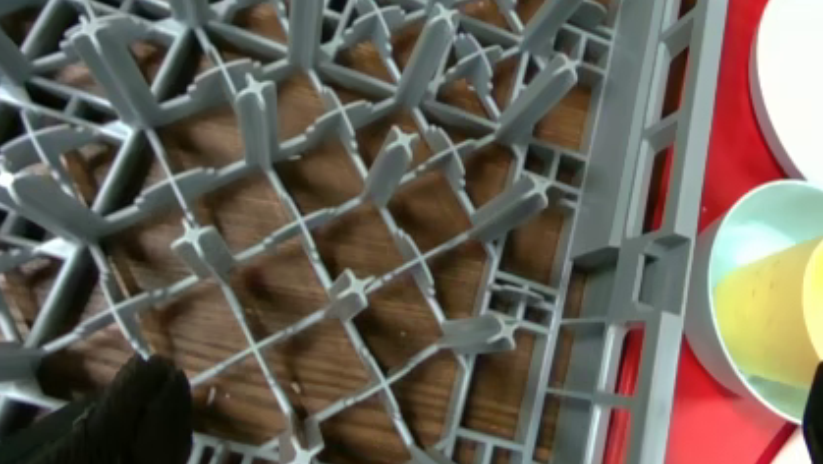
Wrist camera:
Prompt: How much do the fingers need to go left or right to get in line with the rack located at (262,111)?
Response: Approximately 7.9 centimetres to the left.

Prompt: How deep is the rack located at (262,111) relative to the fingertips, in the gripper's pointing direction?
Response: 13.1 centimetres forward.

